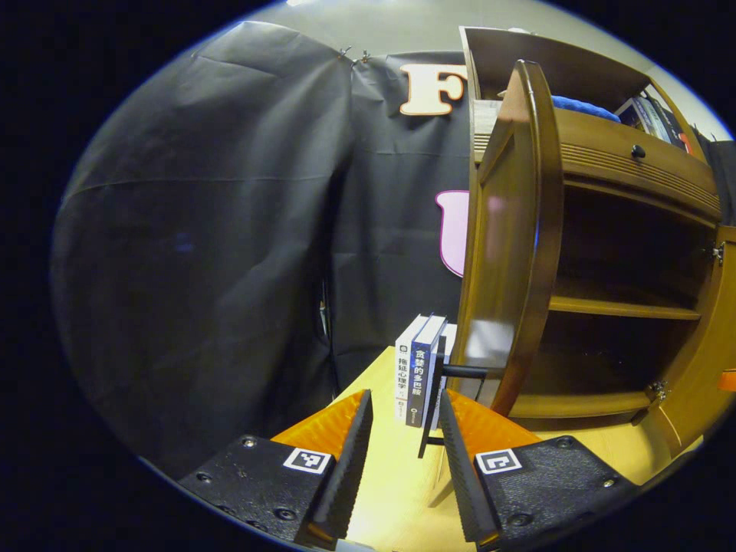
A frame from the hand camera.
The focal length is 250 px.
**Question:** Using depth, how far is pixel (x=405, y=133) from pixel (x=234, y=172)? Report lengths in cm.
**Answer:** 56.1

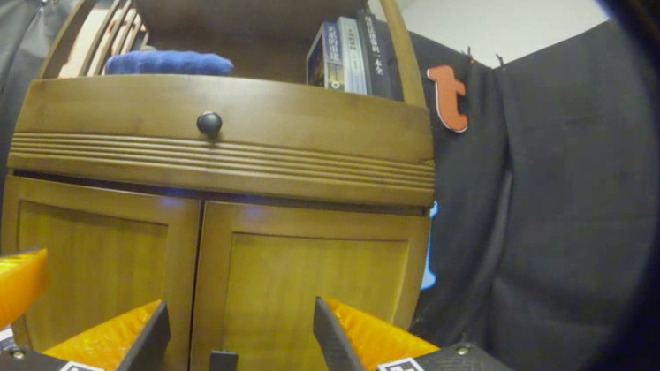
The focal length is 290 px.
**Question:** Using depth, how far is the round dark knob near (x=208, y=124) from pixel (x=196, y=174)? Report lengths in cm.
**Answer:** 5.0

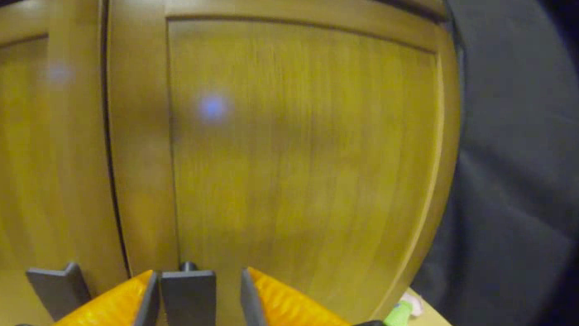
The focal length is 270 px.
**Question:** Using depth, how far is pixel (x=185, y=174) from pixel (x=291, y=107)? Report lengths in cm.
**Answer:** 6.5

